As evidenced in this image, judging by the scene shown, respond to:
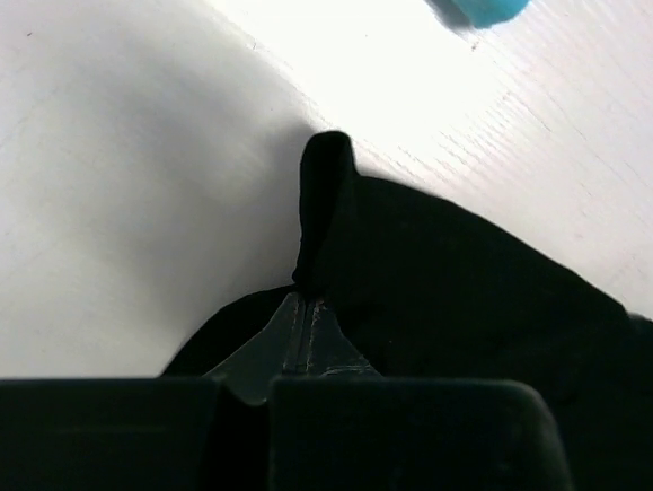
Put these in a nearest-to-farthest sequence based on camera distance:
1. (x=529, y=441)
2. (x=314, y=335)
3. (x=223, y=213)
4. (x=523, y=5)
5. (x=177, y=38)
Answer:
(x=529, y=441) < (x=314, y=335) < (x=523, y=5) < (x=177, y=38) < (x=223, y=213)

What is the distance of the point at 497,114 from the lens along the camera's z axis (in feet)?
0.610

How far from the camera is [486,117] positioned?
18.6cm

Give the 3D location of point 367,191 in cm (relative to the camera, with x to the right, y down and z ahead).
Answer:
(1.7, -2.3, 18.9)

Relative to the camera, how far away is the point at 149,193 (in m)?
0.180

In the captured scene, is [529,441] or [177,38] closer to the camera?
[529,441]

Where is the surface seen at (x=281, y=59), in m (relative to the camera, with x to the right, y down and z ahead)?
(-0.017, -0.070, 0.168)

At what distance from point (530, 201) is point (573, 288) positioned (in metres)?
0.056

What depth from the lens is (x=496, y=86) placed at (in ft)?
0.595

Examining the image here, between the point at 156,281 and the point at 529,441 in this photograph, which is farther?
the point at 156,281

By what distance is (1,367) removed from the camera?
202 mm

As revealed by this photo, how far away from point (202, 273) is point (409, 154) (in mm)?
104

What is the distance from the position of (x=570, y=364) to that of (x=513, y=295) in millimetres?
61

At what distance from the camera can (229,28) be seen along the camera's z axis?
0.162 meters

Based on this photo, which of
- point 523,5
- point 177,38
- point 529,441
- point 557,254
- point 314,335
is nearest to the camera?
point 529,441

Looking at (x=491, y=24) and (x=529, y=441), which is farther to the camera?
(x=491, y=24)

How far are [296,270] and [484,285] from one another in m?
0.092

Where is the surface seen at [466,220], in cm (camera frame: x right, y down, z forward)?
(6.3, -1.1, 20.1)

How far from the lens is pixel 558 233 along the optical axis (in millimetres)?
212

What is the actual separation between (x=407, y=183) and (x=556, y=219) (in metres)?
0.077

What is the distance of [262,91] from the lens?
171mm

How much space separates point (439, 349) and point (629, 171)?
0.123 meters

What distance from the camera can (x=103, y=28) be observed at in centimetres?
15.7
